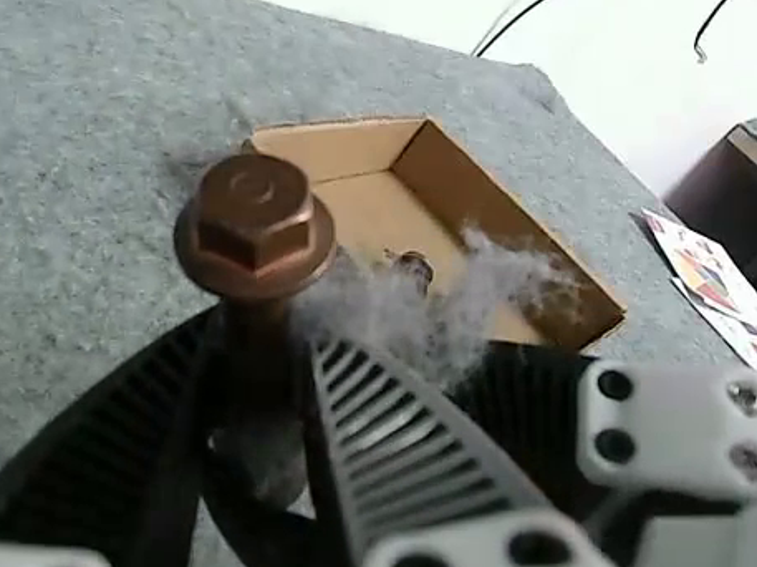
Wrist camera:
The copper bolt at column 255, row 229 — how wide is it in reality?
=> 2.1 cm
